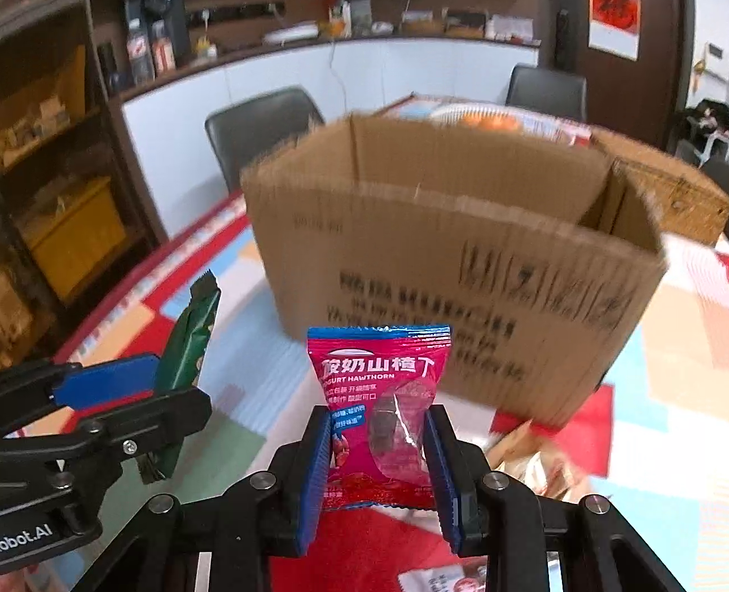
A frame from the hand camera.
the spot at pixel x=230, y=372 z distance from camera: 0.273 m.
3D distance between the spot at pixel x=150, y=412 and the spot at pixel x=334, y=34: 1.918 m.
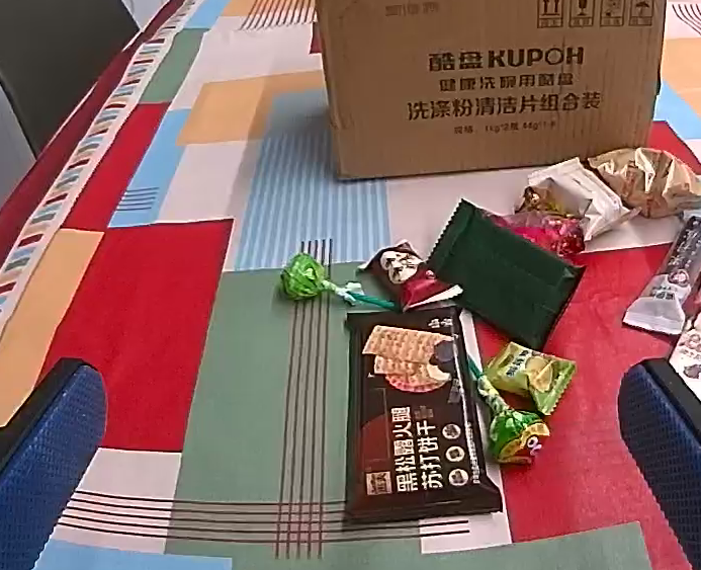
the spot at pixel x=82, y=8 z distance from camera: 0.961 m.
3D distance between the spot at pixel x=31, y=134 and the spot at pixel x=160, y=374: 0.689 m.
